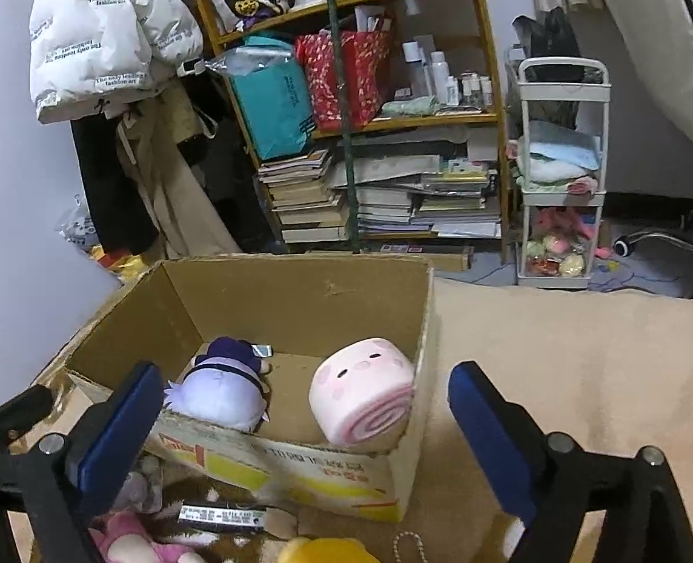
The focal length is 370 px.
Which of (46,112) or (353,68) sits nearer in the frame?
(46,112)

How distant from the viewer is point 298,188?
101.4 cm

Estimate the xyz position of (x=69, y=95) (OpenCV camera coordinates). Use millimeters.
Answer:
(-555, -376, 534)

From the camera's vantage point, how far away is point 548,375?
0.273m

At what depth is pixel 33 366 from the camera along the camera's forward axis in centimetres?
91.2

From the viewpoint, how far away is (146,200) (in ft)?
3.226

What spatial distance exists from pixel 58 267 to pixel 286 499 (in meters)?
1.196

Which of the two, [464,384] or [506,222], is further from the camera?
[506,222]

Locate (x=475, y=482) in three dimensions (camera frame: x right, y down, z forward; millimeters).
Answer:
(92, 139, 223)

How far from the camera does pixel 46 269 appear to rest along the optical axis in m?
0.937

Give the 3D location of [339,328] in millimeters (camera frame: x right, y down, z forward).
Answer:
(-5, 38, 306)

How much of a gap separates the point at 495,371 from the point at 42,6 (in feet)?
3.560

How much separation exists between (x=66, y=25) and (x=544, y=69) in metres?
0.986

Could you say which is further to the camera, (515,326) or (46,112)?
(46,112)

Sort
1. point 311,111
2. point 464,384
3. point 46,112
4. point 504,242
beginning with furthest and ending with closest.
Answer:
point 504,242 > point 311,111 > point 46,112 > point 464,384

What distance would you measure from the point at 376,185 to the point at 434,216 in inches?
7.20

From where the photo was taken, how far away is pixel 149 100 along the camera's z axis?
854mm

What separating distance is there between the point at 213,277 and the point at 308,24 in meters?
0.784

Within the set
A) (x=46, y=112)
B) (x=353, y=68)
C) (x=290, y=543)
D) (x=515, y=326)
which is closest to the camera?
(x=290, y=543)

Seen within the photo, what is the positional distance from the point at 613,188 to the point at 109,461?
1.394 metres

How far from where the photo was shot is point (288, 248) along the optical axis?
1.195 m

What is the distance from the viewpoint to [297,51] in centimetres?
79.1

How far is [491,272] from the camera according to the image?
1.005 metres
